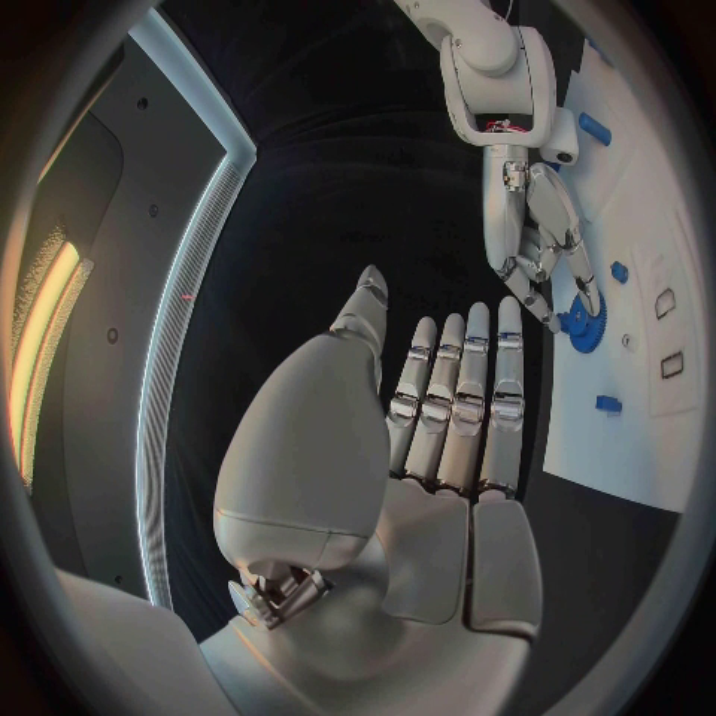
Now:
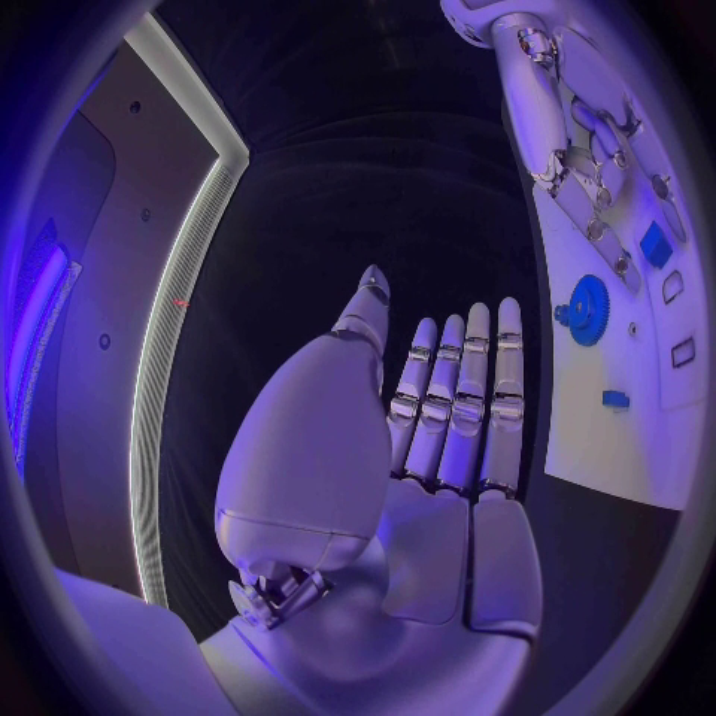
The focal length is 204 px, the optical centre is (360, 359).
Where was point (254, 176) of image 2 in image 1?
[261, 173]
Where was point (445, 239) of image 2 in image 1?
[451, 240]
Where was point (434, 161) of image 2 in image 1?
[441, 162]
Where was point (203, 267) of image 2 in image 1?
[210, 263]
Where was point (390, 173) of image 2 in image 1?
[397, 173]
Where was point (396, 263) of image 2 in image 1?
[402, 263]
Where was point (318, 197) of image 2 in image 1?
[325, 196]
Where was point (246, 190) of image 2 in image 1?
[254, 187]
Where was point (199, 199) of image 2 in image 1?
[206, 195]
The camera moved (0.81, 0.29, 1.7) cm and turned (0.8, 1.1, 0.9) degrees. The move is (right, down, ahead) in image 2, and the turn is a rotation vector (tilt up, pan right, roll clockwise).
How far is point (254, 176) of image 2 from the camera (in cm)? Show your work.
Same point in image 1: (261, 173)
Lens distortion: too large to triangulate
Depth ≈ 115.9 cm
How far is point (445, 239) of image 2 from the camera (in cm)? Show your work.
Same point in image 1: (451, 240)
Lens distortion: too large to triangulate
Depth ≈ 68.6 cm
